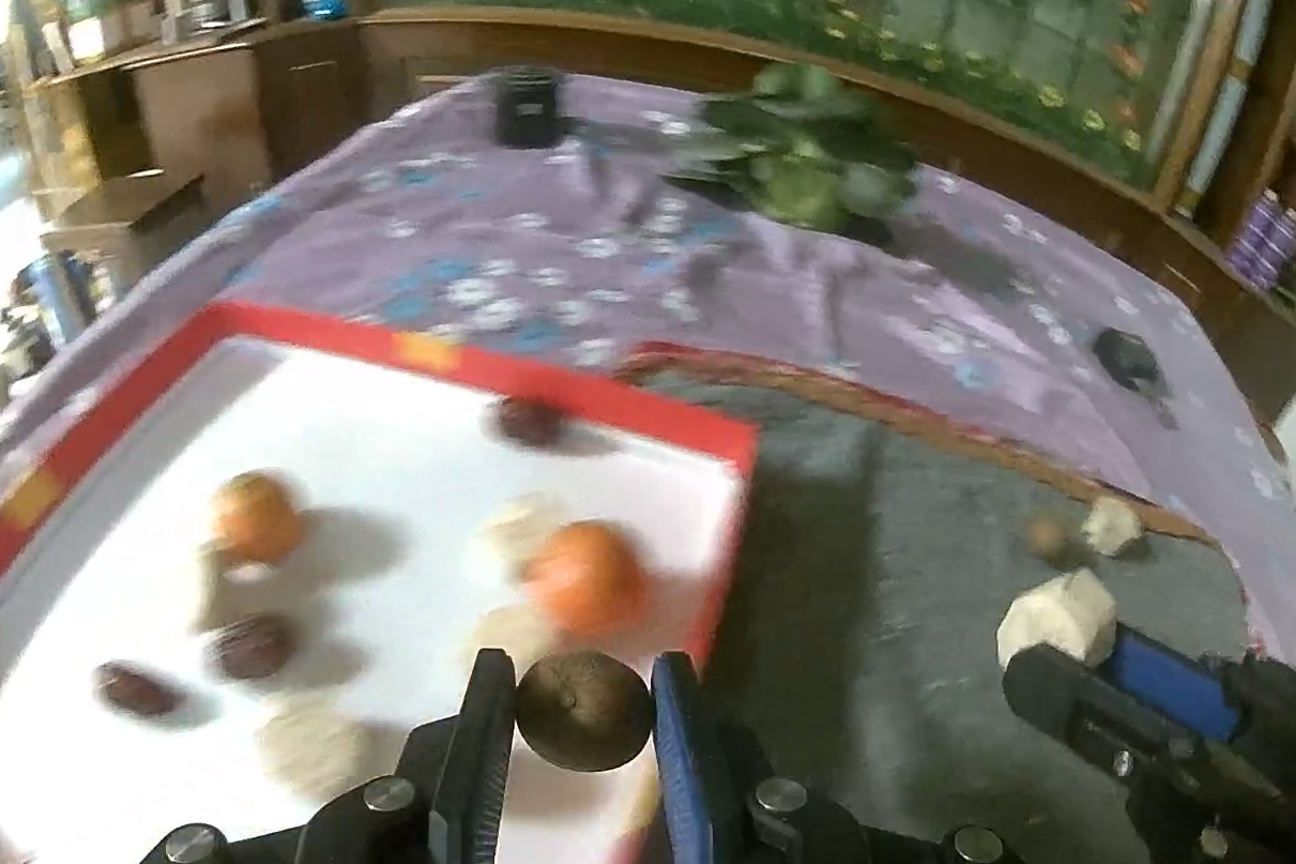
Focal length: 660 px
If the items were numbered upward starting from the bottom of the picture, which of the round brown fruit seen at column 584, row 708 or the whole orange seen at column 584, row 577 gets the larger number? Answer: The whole orange.
If the photo were flipped upside down, which of the whole orange seen at column 584, row 577 or the round brown fruit seen at column 584, row 708 would end up nearer the top edge? Answer: The round brown fruit.
If a function returns true when its first argument is nearer the camera, does `check(the whole orange seen at column 584, row 577, the round brown fruit seen at column 584, row 708)` return true? Answer: No.
